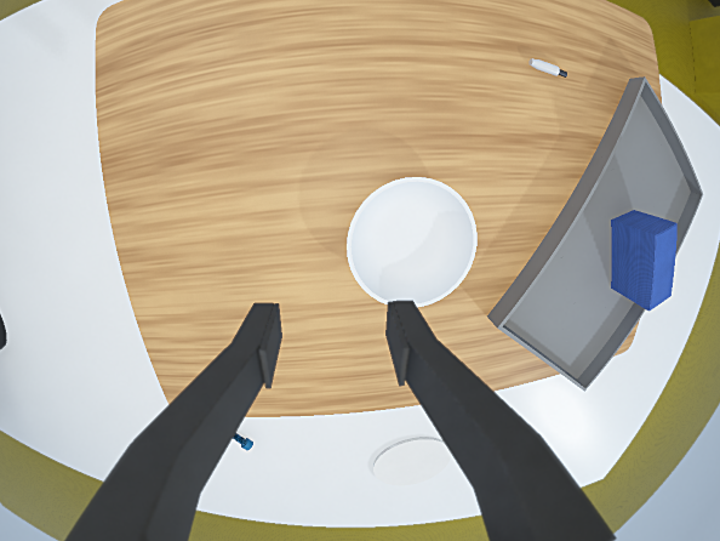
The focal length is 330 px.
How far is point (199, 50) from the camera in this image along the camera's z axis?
181 millimetres

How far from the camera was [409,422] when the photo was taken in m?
0.310

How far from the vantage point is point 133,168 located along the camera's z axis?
0.204 metres

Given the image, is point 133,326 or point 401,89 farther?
point 133,326

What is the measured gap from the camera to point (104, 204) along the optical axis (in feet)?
0.689

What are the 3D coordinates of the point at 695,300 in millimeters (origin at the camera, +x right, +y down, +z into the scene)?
(515, 51, 319)

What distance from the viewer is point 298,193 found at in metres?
0.225

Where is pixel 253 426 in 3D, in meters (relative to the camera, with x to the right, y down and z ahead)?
(-0.104, 0.159, 0.296)

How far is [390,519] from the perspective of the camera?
0.385 m

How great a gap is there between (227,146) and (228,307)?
12.6cm

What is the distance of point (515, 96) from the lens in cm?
21.4

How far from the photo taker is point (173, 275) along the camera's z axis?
236mm

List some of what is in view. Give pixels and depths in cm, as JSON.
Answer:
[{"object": "bowl", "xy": [411, 241], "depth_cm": 24.1}, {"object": "block", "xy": [643, 257], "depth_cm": 22.0}, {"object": "bolt", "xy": [244, 442], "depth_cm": 29.3}, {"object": "coaster", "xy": [411, 461], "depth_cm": 32.9}, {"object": "plug", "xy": [547, 68], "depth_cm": 20.0}, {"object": "tray", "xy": [582, 269], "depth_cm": 26.8}]

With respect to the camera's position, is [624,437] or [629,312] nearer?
[629,312]

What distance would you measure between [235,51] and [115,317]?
25.0 cm

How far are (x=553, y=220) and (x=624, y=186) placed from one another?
100mm

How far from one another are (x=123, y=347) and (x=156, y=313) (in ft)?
0.215

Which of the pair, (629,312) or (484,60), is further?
(629,312)
